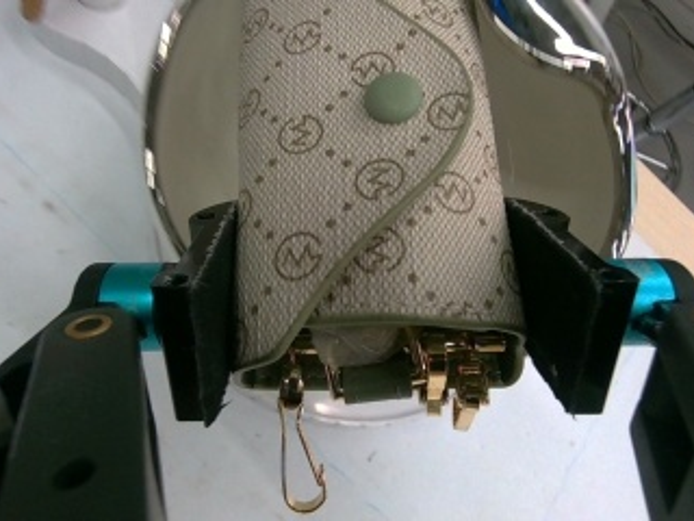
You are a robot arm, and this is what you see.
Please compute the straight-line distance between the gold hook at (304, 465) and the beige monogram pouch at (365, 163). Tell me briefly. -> Roughly 12.9 cm in a straight line.
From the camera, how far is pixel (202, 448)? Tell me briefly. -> Close to 16.4 cm.
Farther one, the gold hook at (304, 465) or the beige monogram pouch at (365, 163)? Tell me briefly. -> Farther: the gold hook
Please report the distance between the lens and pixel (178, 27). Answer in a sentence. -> It's 11.3 cm away.
